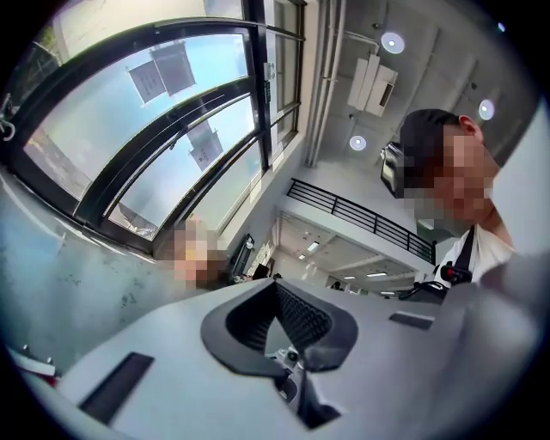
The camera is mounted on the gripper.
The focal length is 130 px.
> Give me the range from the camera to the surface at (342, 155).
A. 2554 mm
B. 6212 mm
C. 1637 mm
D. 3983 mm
D
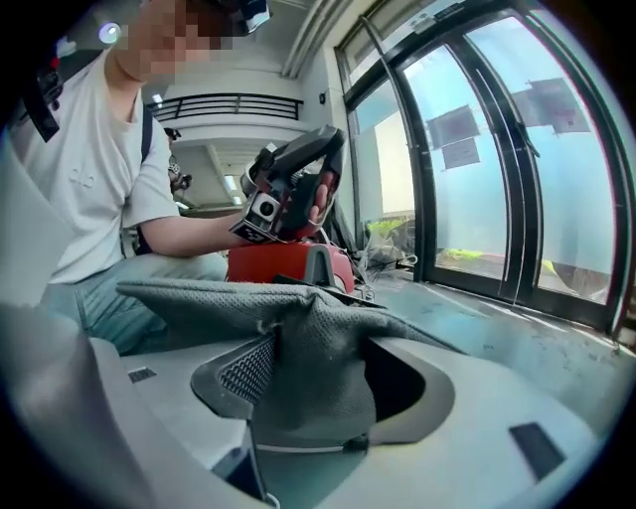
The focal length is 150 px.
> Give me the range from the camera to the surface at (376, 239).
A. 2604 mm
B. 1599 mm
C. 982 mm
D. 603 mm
B
